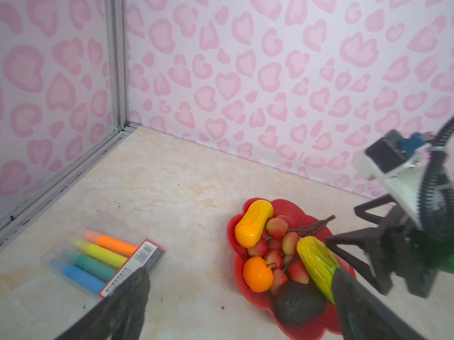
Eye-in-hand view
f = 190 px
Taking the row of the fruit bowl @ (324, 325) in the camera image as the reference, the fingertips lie above it.
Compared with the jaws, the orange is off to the right.
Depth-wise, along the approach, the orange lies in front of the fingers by 0.141 m.
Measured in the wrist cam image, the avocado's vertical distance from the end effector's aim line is 0.199 m down.
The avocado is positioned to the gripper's right.
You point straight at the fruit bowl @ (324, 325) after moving 0.128 m right and 0.230 m down.
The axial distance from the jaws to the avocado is 0.105 m.
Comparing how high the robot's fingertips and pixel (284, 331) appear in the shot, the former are higher.
